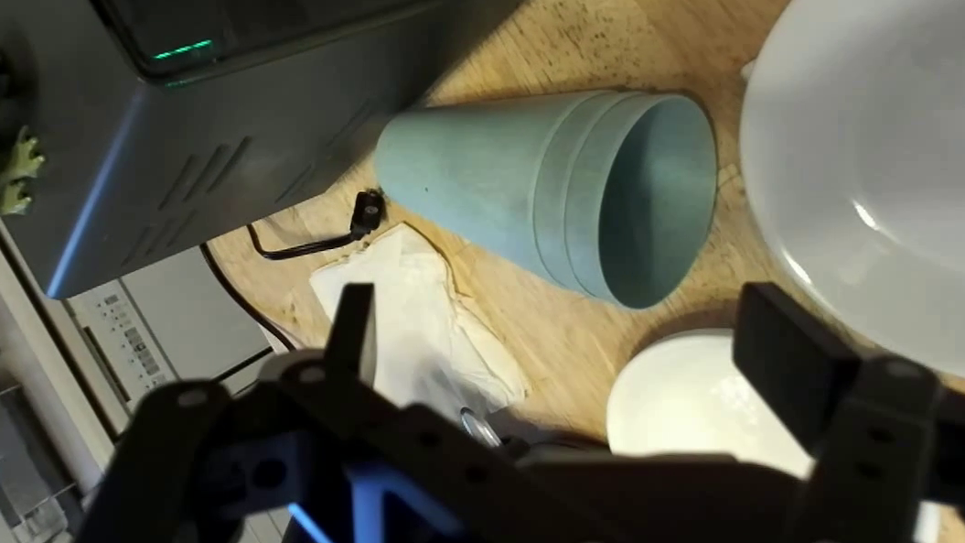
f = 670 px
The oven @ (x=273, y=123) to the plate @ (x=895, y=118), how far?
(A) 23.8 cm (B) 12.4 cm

A

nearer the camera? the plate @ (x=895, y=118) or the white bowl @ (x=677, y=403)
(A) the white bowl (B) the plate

B

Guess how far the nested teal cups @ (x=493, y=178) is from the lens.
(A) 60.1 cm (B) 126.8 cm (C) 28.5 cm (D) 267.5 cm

C

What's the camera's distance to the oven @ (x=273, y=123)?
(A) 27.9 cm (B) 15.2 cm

A

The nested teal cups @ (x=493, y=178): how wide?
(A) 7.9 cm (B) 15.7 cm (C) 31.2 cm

A

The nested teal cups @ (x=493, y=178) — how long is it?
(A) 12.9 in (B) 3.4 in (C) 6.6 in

C

